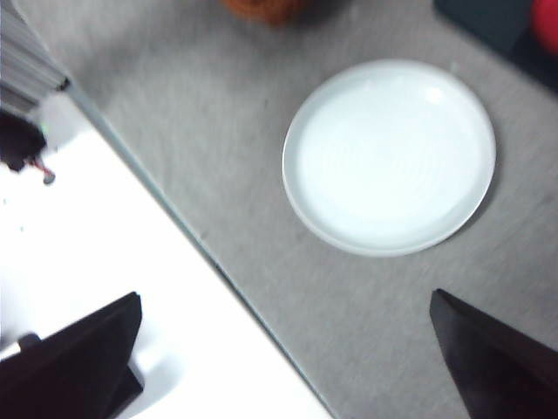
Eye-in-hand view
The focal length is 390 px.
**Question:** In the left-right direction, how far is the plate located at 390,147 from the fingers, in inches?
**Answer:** right 3.8 in

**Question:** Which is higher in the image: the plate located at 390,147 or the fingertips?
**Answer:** the plate located at 390,147

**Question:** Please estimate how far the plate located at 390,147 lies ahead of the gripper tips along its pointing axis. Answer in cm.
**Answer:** 26.1 cm

